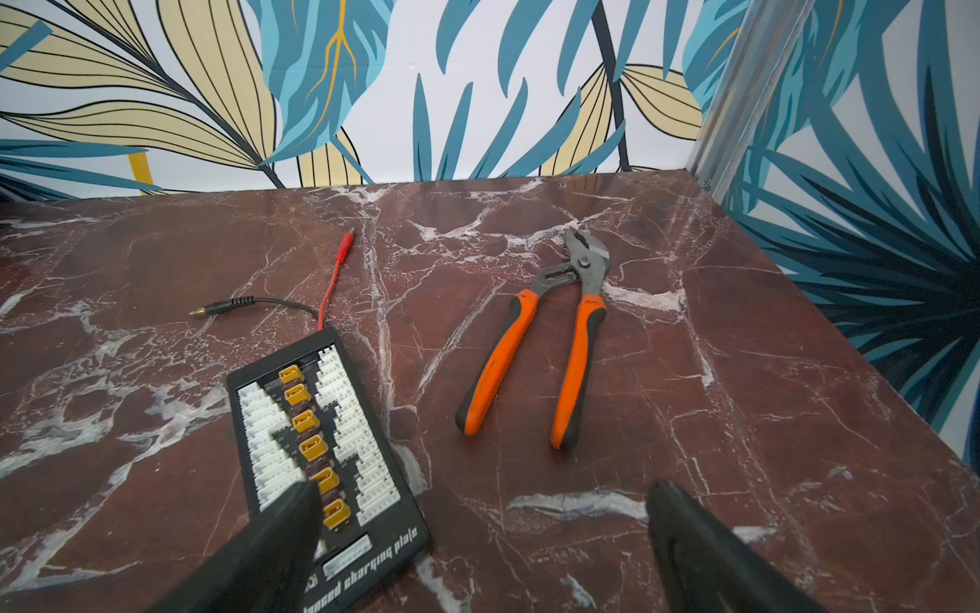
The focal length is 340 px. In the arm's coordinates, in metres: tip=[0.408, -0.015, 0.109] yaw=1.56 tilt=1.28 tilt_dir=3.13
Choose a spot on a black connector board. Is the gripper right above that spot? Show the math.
Black connector board: pixel (359, 552)
Spot straight below the gripper: (484, 578)
Error right in the picture ~ -0.055 m
Error up in the picture ~ 0.004 m
Picture right, in the arm's axes = (cos(yaw), sin(yaw)) = (cos(1.56), sin(1.56)) = (0.011, 1.000)
Picture up, in the arm's axes = (-sin(yaw), cos(yaw)) = (-1.000, 0.011)
Move = error right * picture right + error up * picture up = -0.055 * (0.011, 1.000) + 0.004 * (-1.000, 0.011) = (-0.005, -0.055) m
Goal = tip + move = (0.408, -0.015) + (-0.005, -0.055) = (0.403, -0.070) m
Length of the move = sqrt((-0.005)**2 + (-0.055)**2) = 0.055 m
Lined up (within 0.02 m)? 0.055 >= 0.02, so no
